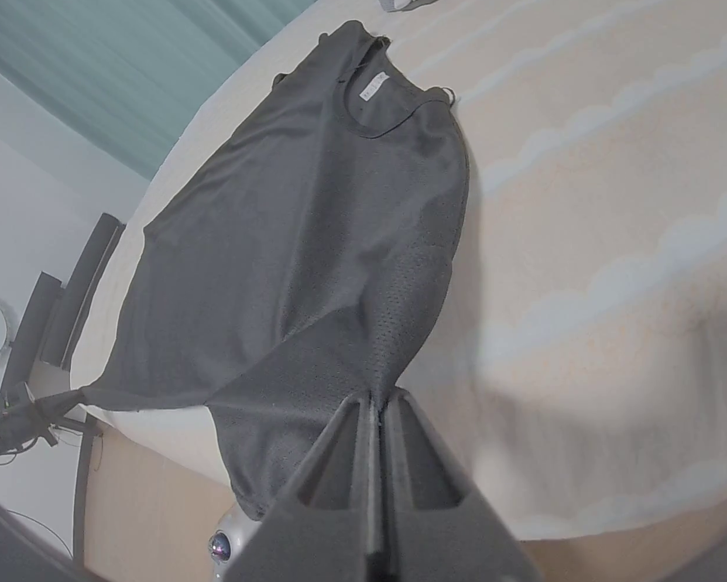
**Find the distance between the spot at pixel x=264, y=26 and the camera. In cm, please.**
113.1 cm

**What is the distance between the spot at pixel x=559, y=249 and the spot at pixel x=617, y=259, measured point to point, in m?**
0.023 m

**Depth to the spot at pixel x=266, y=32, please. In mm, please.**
1162 mm

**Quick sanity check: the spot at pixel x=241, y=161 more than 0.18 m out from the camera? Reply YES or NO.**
YES

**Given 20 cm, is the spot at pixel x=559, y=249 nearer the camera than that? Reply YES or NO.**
YES

